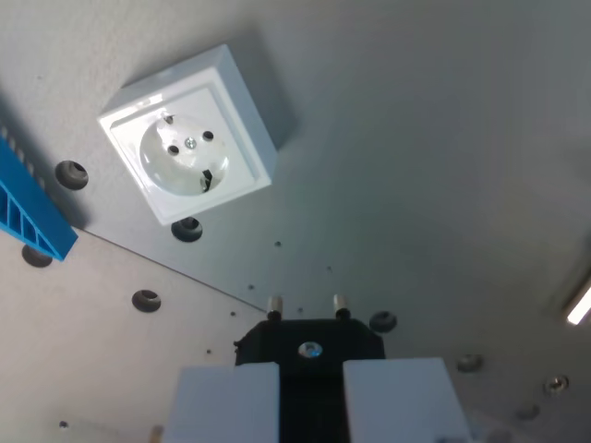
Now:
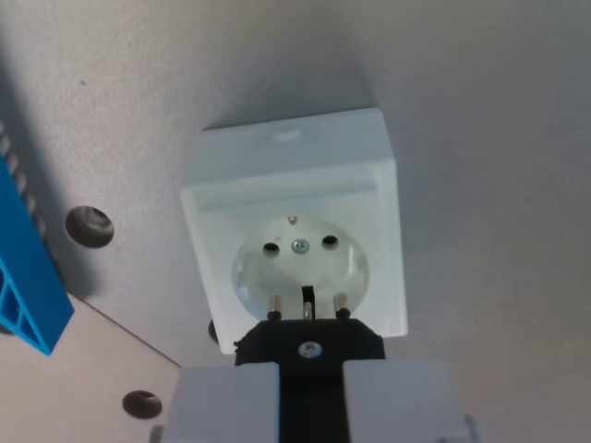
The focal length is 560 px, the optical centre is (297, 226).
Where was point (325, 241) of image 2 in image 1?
[205, 136]
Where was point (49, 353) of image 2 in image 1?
[62, 259]
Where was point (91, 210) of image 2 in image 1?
[72, 165]
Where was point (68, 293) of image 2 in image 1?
[72, 226]
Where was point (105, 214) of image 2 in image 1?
[78, 163]
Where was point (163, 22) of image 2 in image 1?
[75, 24]
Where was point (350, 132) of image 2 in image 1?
[200, 61]
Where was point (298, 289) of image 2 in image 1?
[200, 173]
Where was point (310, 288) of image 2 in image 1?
[208, 171]
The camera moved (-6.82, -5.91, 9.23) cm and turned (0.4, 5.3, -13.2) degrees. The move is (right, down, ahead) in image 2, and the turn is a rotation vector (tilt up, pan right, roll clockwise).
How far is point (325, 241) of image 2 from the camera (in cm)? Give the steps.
Same point in image 1: (205, 136)
Lens distortion: small
With the camera's turn undone = (205, 136) rotated by (-0.4, -5.3, 13.2) degrees = (175, 113)
Parallax in x = 175 - 325 = -150 px
Pixels from centre = 175 - 297 = -122 px
Depth = (focal length * move right - pixels from centre * move ahead) / parallax = (560 * (-6.82) - (-122) * 9.23) / (-150) = (-3819.2 - (-1126.06)) / (-150) = -2693.14 / (-150) = 18.0 cm
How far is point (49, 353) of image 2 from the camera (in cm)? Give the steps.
Same point in image 1: (62, 259)
Lens distortion: small
With the camera's turn undone = (62, 259) rotated by (-0.4, -5.3, 13.2) degrees = (-3, 201)
Parallax in y = 201 - 353 = -152 px
Pixels from centre = 201 - 226 = -25 px
Depth = (focal length * move down - pixels from centre * move ahead) / parallax = (560 * (-5.91) - (-25) * 9.23) / (-152) = (-3309.6 - (-230.75)) / (-152) = -3078.85 / (-152) = 20.3 cm
